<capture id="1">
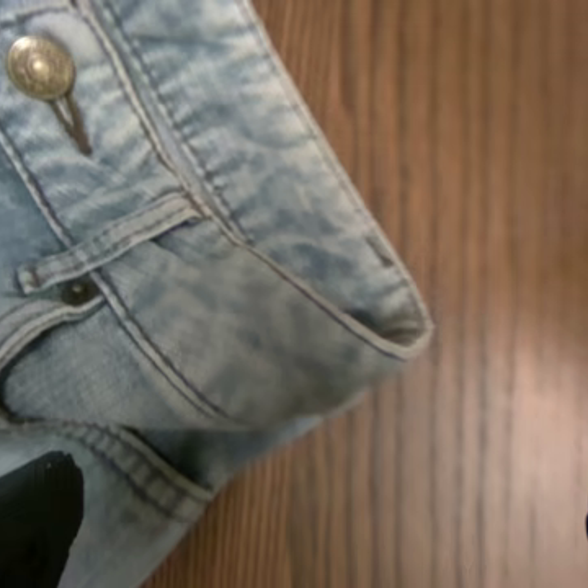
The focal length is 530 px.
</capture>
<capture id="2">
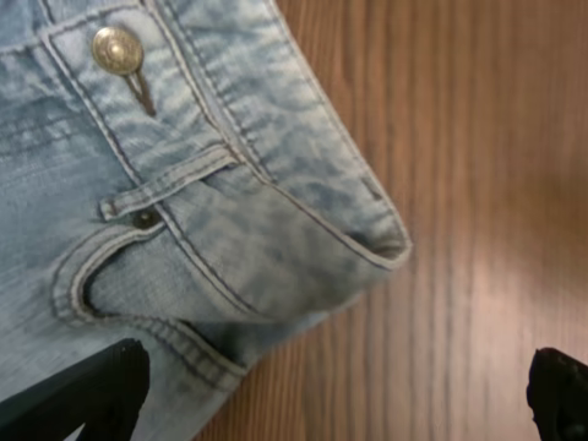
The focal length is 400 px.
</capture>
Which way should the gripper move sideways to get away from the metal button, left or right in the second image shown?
right
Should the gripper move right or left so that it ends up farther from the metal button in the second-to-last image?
right
